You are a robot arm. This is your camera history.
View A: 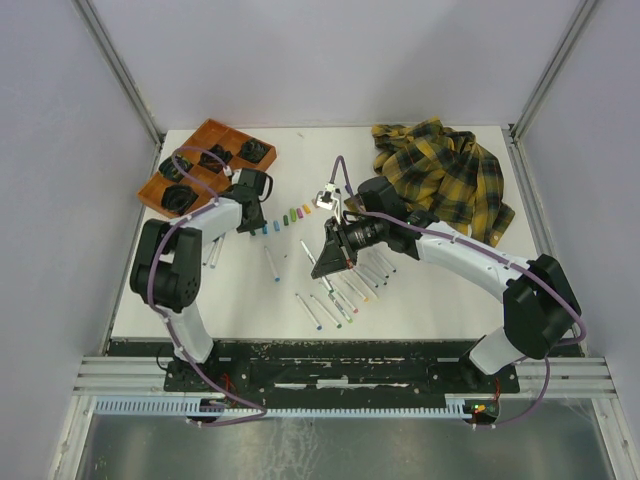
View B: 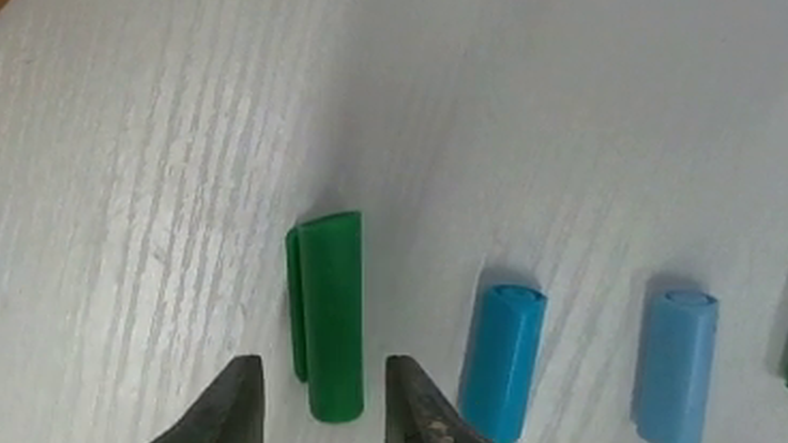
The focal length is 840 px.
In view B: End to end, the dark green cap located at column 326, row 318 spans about 4.1 cm.
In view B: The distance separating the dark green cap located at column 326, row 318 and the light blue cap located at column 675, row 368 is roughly 6.7 cm.
